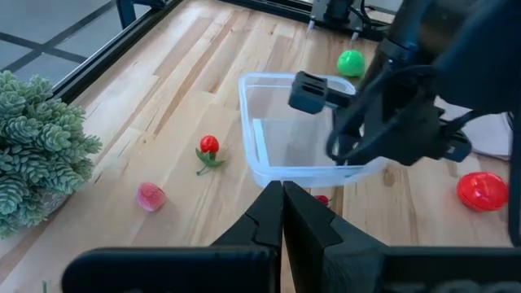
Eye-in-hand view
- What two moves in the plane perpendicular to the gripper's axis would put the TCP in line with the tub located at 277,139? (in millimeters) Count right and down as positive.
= 9, 56
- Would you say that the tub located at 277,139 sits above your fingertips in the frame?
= yes
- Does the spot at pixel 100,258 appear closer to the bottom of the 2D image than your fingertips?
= yes
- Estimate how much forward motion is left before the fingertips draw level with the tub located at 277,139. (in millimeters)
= 251
